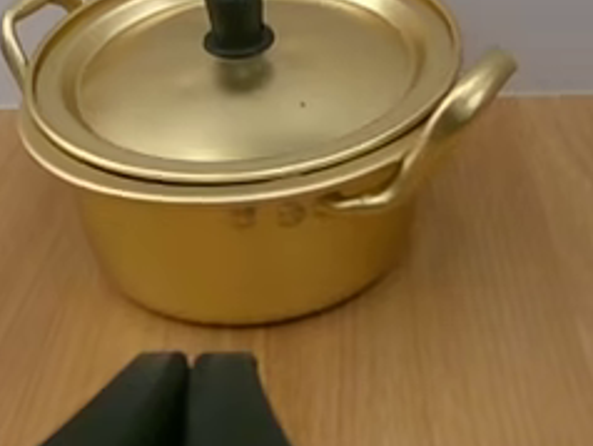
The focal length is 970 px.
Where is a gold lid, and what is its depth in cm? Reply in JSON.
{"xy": [250, 68], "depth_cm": 35.8}
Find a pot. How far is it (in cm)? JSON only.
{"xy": [245, 118], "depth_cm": 32.7}
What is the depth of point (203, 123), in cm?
32.7
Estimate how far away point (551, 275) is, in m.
0.37
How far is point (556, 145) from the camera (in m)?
0.45
